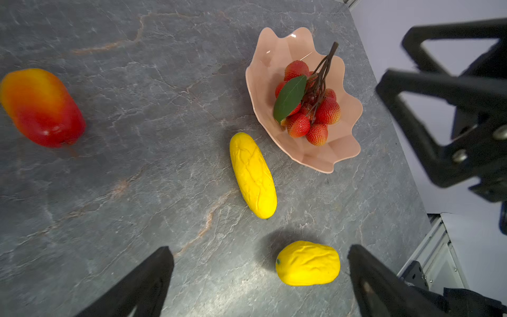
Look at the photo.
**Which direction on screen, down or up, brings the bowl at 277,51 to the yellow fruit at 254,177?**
Down.

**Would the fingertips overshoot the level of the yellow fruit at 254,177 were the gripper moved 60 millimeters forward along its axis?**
No.

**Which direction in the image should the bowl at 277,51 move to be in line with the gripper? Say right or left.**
Left.

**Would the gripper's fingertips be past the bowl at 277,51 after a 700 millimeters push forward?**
Yes.

